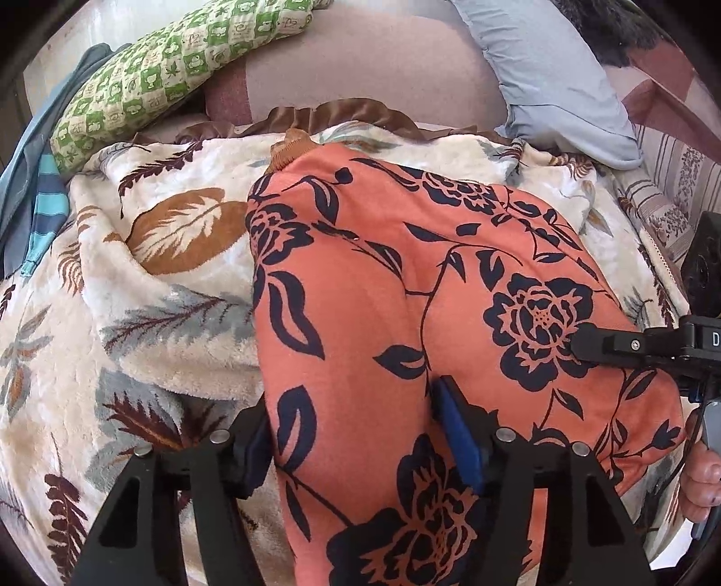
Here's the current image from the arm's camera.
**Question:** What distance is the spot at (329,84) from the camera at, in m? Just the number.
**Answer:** 0.339

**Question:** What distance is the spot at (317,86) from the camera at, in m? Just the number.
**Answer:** 0.339

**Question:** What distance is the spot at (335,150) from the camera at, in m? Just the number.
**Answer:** 0.158

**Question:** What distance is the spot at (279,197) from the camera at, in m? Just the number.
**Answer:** 0.137

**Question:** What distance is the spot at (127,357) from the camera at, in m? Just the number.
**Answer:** 0.128

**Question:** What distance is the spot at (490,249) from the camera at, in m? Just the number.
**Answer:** 0.142

